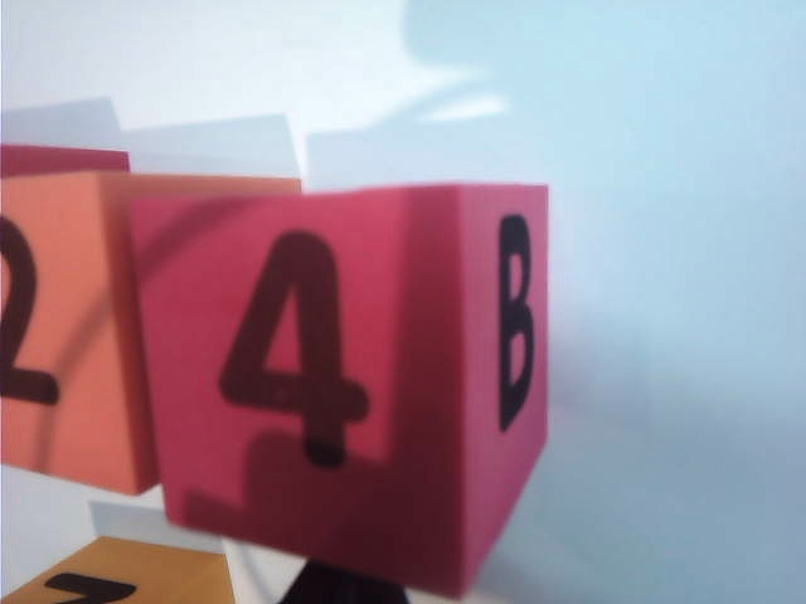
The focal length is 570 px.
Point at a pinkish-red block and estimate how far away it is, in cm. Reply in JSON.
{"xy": [345, 342], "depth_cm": 6.7}
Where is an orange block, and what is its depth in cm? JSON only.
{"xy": [77, 414], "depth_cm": 8.8}
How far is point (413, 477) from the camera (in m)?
0.068
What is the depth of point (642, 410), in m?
0.105
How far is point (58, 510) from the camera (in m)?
0.184
